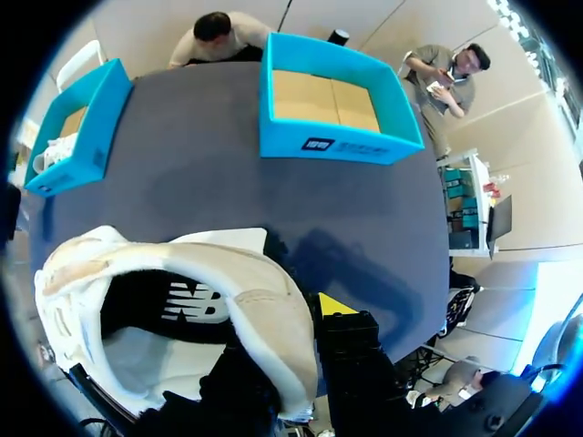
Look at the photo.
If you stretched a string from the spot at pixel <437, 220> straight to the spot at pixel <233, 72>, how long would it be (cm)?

81.7 centimeters

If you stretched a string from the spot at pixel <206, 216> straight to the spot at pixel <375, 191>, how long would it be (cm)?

41.3 centimeters

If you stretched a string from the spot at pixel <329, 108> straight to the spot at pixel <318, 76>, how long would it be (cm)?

13.7 centimeters

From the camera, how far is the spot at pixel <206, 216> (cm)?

34.2 centimeters

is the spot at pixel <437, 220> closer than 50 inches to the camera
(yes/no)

Yes

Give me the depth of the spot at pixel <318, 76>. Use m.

0.455 meters

